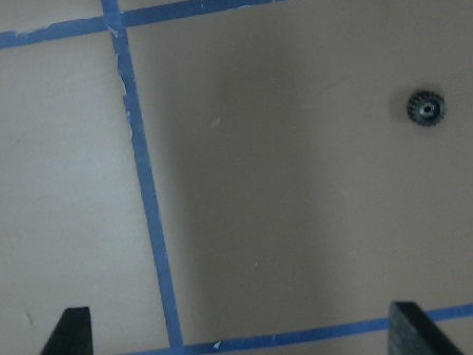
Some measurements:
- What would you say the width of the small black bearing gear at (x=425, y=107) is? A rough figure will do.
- 2 centimetres.
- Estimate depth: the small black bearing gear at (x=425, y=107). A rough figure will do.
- 31 centimetres.
